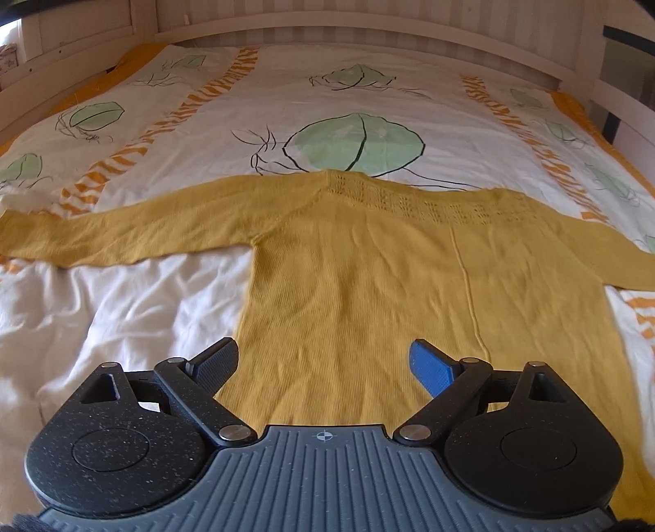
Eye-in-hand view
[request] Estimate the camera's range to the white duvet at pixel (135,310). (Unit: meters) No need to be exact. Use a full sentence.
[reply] The white duvet at pixel (135,310) sits 0.24 meters from the camera.
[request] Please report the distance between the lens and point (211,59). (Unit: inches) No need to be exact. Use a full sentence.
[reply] The depth of point (211,59) is 35 inches.
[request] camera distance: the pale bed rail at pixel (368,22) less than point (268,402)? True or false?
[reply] False.
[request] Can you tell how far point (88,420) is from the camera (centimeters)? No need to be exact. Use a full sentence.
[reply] Relative to the camera, point (88,420) sits at a depth of 5 centimeters.
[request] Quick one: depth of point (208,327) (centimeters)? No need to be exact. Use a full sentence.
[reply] In this image, the depth of point (208,327) is roughly 24 centimeters.
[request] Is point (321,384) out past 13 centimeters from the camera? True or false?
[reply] True.
